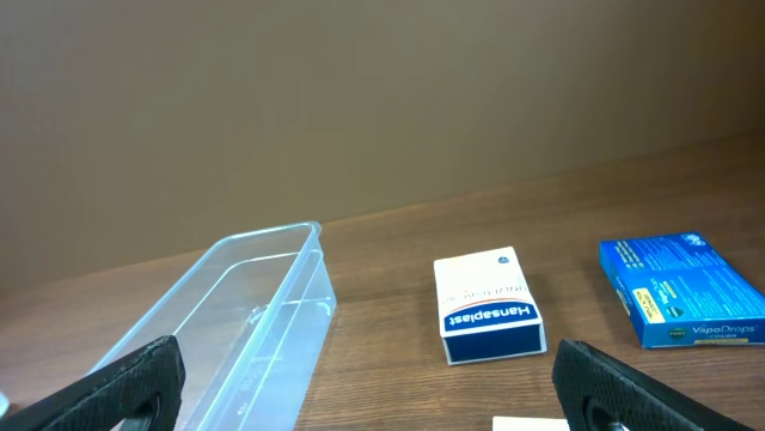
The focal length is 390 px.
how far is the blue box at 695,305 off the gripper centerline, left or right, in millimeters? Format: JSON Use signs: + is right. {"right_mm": 226}
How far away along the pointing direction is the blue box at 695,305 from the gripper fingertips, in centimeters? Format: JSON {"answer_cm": 15.3}
